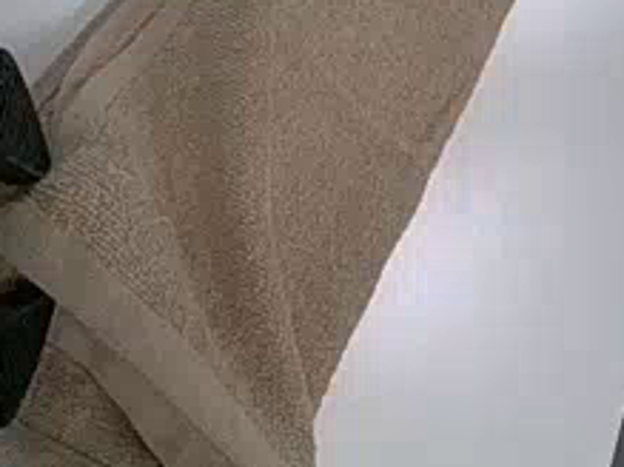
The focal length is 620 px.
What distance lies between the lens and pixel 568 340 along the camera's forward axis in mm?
427

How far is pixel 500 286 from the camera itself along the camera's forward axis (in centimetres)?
39.8

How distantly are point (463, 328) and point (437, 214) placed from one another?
0.225 ft

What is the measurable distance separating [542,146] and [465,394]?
0.663 ft

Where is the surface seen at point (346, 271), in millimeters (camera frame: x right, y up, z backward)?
(16, -18, -297)

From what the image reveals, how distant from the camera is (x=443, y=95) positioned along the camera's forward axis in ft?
1.189

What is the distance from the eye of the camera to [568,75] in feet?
1.658

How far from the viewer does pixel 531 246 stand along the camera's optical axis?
0.428m

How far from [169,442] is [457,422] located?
7.64 inches

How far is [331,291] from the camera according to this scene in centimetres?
29.0

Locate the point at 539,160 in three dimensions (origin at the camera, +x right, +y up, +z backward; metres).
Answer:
(0.162, 0.052, -0.457)

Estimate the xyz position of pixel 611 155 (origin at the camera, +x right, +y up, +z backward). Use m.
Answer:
(0.241, 0.064, -0.519)

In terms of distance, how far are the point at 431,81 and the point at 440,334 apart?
0.145 m

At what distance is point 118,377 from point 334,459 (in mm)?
131

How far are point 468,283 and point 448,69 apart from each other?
0.419 ft

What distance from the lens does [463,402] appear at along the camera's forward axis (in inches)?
14.02

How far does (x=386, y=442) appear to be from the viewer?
1.038 ft

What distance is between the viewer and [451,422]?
1.140ft
